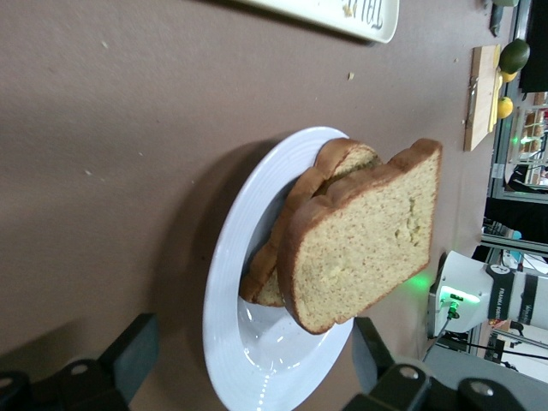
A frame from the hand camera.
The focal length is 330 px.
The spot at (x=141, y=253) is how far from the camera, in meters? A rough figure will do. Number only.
0.18

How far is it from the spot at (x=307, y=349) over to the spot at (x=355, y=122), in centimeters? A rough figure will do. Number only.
23

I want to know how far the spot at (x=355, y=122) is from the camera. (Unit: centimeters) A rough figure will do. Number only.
35

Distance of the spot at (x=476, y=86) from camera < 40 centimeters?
no

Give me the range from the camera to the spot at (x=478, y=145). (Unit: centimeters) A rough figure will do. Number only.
98

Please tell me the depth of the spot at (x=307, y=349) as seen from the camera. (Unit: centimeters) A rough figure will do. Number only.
28

